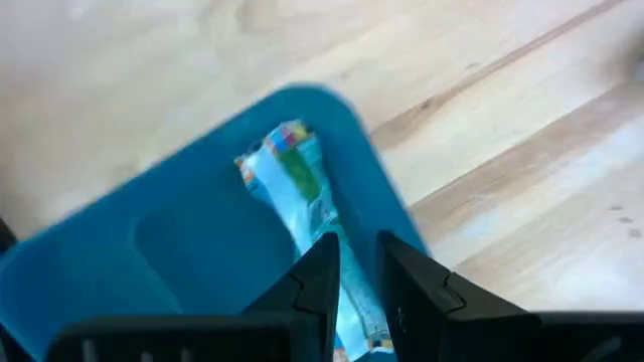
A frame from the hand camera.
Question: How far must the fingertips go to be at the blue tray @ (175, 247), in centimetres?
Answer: About 10.7 centimetres from the blue tray @ (175, 247).

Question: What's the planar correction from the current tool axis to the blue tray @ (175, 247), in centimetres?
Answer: It's 8.8 centimetres left and 3.3 centimetres down in the gripper's frame.

